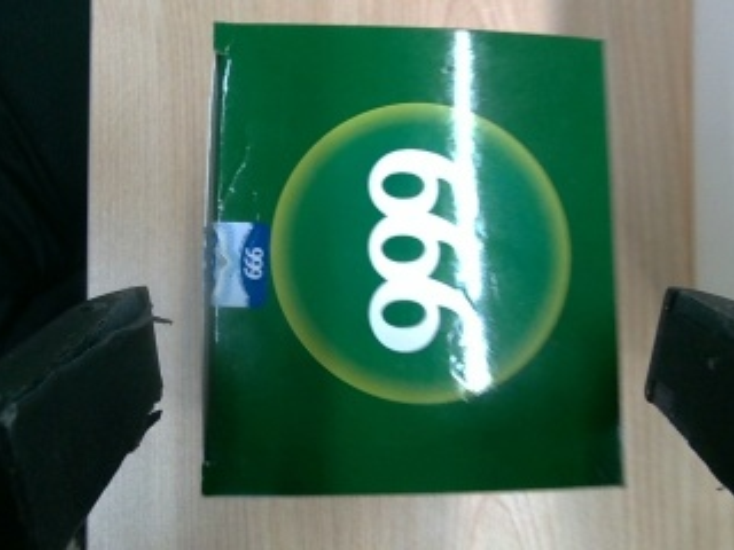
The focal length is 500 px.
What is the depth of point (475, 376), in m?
0.087
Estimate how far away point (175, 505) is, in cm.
15.2
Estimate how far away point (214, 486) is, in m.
0.084
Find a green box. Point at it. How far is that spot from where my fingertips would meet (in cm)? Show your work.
Where the fingertips would meet: pixel (401, 303), depth ≈ 11.2 cm
Green box: pixel (411, 338), depth ≈ 8.7 cm
Ahead = object depth - fingertip depth = 8.7 - 11.2 = -2.5 cm
Right of the fingertips ≈ 0.0 cm
Down from the fingertips ≈ 0.5 cm
Total distance = sqrt(ahead^2 + right^2 + down^2) = sqrt((-2.5)^2 + 0.0^2 + 0.5^2) = 2.5 cm
